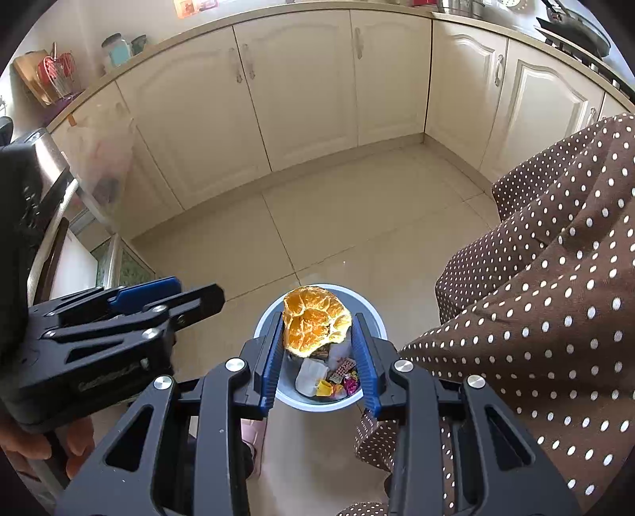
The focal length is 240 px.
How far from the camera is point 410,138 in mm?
1136

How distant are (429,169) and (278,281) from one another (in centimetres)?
87.8

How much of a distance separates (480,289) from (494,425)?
0.703 feet

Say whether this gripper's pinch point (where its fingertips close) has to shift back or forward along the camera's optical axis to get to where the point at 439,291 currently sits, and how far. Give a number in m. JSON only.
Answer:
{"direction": "forward", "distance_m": 0.196}

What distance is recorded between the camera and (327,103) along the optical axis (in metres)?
0.844

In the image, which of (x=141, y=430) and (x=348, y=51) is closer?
(x=141, y=430)

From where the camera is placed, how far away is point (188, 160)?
803mm

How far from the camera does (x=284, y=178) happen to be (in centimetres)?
106.8

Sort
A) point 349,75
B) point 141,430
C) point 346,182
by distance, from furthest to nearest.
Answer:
point 346,182 → point 349,75 → point 141,430

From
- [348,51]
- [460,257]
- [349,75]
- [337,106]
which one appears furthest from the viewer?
[337,106]

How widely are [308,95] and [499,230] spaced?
864 millimetres

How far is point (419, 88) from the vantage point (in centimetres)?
89.6

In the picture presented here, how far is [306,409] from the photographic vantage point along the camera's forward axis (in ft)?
1.154

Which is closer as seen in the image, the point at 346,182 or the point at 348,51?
the point at 348,51

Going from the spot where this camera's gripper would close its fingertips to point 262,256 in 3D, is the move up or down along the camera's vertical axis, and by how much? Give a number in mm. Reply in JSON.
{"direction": "up", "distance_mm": 49}

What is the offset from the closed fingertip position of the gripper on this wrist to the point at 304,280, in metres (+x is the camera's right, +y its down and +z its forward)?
(-0.039, 0.031, 0.661)

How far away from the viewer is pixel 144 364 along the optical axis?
0.065m

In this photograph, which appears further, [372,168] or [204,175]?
[372,168]

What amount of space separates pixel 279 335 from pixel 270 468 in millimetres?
649

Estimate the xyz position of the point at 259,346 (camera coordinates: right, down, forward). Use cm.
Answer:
(-2.2, 3.3, 8.8)

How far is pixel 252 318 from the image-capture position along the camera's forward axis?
2.415 ft

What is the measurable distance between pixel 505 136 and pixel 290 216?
959 mm

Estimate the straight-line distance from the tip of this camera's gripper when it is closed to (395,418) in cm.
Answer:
7.4

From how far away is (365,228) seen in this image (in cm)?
88.5

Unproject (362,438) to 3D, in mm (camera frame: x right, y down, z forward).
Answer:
(61, 241, 264)

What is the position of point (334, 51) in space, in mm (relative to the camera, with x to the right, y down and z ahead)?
(67, -770, 663)

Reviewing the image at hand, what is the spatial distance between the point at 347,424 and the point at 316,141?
103.4 cm
